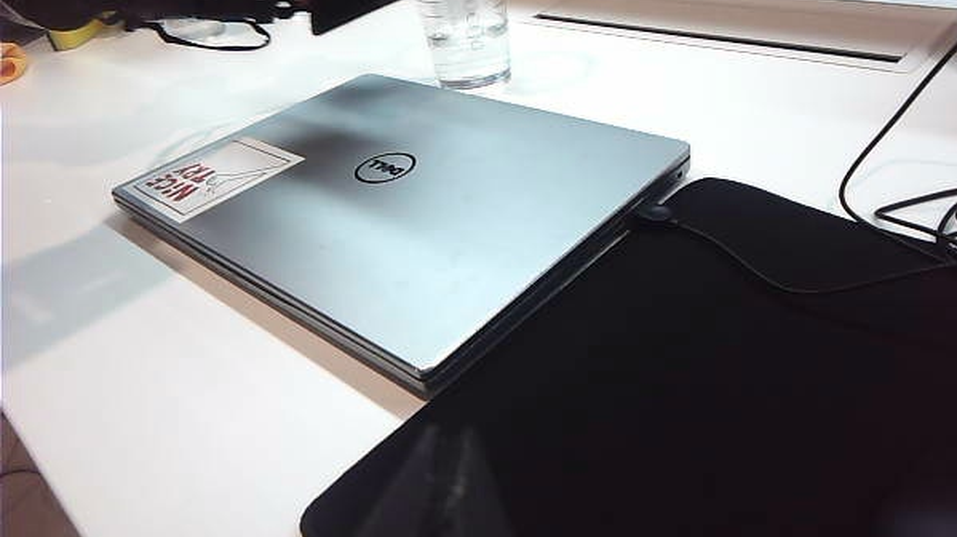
- distance gripper fingertips→the laptop at 417,219? Measure in centimeters. No need to be exact. Answer in JSON.
- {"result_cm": 32}
